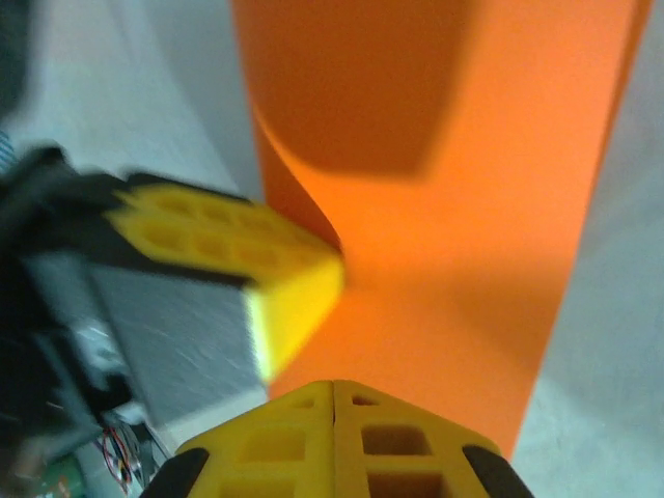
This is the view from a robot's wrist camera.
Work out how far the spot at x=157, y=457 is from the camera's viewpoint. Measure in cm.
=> 35.0 cm.
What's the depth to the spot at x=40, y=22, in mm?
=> 299 mm.
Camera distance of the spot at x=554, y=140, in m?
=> 0.080 m.
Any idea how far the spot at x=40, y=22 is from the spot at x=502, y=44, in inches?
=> 13.9 in.
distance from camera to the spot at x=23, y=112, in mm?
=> 411 mm.
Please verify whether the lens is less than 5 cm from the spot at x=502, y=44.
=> No.
